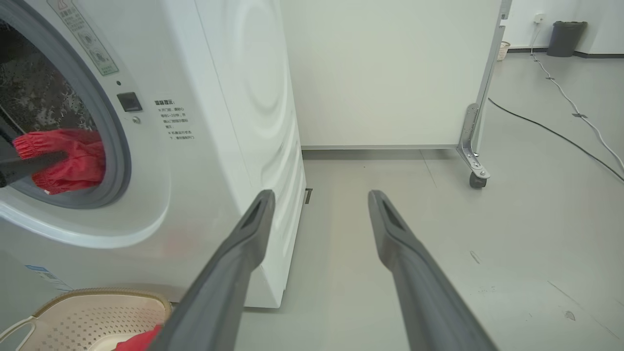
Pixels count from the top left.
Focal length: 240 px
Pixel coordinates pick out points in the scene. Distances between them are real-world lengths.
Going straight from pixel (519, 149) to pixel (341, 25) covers 87.1cm.
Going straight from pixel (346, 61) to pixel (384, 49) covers 11.6cm.
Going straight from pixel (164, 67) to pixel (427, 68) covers 75.6cm.
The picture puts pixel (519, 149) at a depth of 94.7cm.
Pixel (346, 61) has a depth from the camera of 74.2cm.
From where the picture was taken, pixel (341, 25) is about 68.5cm away.
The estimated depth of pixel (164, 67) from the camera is 22.3cm.
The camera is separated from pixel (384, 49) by 70.8cm.
